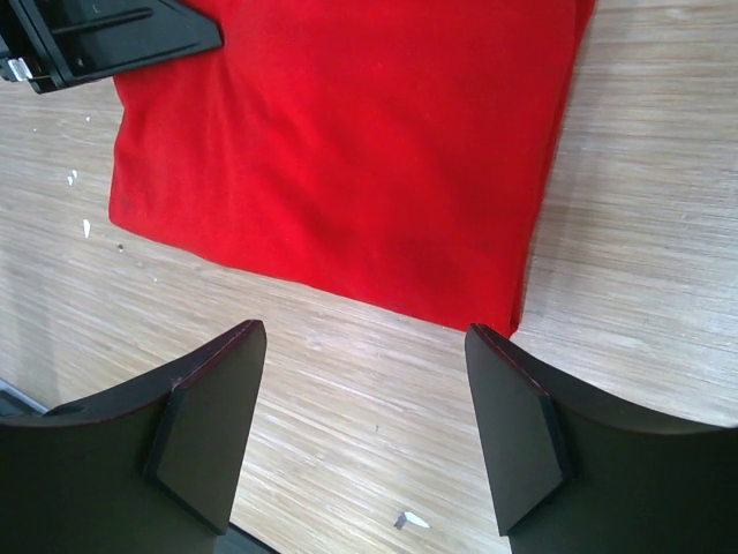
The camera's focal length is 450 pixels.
[request] Along the gripper's pointing direction, would the red cloth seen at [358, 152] lie beyond a 21 cm advance? Write 1 for yes and 0 for no.
[reply] 0
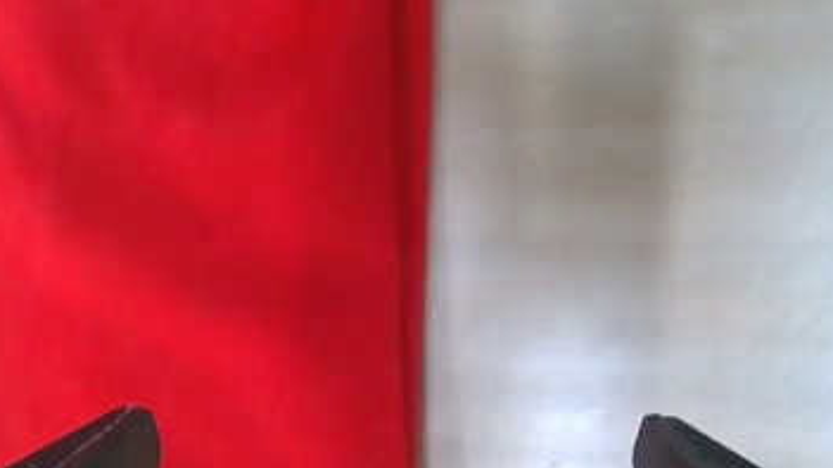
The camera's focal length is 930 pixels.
[request] Along the gripper's pointing direction, would the red cloth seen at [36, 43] lie beyond a 4.6 cm advance? Write 1 for yes and 0 for no.
[reply] 1
